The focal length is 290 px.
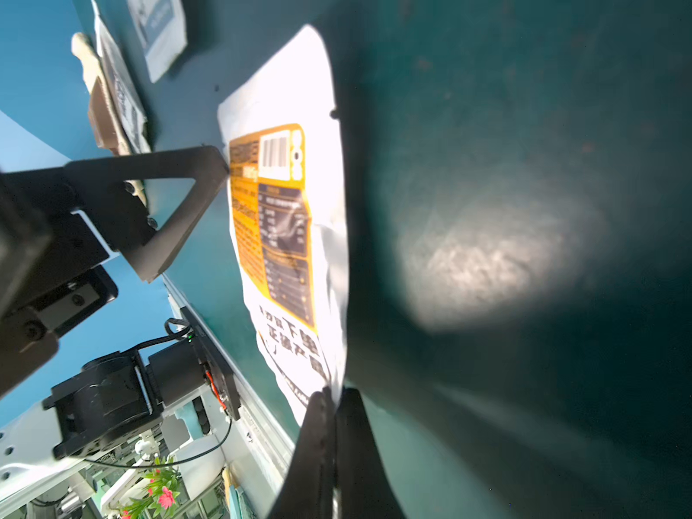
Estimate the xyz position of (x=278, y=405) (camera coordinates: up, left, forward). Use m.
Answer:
(-0.097, 0.049, 0.208)

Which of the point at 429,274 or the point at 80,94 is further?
the point at 80,94

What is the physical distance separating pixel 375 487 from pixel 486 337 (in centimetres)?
3.9

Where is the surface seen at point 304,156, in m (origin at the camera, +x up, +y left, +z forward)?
(0.029, 0.013, 0.084)

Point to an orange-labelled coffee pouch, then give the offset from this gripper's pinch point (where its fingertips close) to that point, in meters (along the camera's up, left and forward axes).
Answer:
[293, 234], offset (0.055, 0.014, -0.001)

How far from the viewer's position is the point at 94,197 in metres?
0.128

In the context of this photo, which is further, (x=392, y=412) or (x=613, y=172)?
(x=392, y=412)

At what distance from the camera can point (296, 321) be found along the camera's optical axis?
4.19 inches

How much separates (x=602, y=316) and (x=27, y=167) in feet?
2.342

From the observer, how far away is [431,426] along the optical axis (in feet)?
0.311

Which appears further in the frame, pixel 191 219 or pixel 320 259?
pixel 191 219

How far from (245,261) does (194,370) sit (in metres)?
0.309

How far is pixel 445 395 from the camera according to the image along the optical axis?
0.284 feet

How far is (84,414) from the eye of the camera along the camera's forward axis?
283 mm

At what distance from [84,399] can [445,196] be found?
40.2 cm

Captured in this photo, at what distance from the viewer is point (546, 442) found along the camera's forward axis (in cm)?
6.9

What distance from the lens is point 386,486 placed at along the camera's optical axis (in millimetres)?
63

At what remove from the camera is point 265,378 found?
0.219 m
